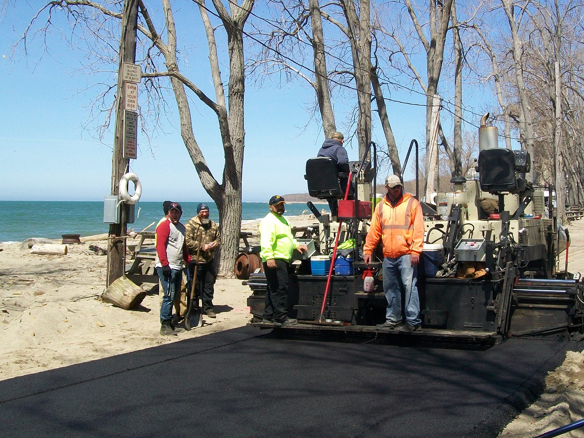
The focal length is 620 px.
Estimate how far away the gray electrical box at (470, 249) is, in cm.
684.0
